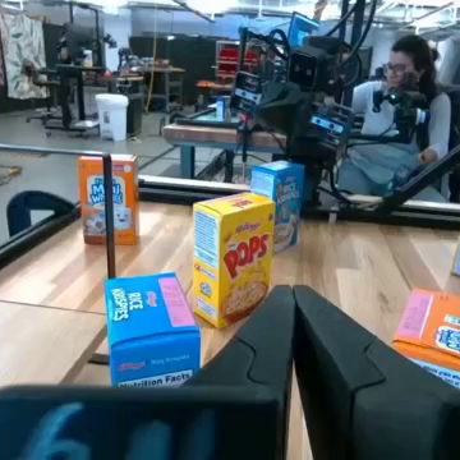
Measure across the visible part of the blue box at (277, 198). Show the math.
Physical size ≈ 13.0 cm
Edge pixels: (277, 161), (277, 252)
Size in the image = 252 - 161 = 91 px
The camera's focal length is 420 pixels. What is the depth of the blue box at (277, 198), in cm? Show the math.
Distance from the camera = focal length · physical size / size in the image = 420 · 13.0 / 91 = 60.0 cm
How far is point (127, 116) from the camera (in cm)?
454.8
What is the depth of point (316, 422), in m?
0.080
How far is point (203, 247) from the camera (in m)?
0.397
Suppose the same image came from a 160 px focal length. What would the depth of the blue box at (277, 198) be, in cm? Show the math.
Distance from the camera = focal length · physical size / size in the image = 160 · 13.0 / 91 = 22.9 cm
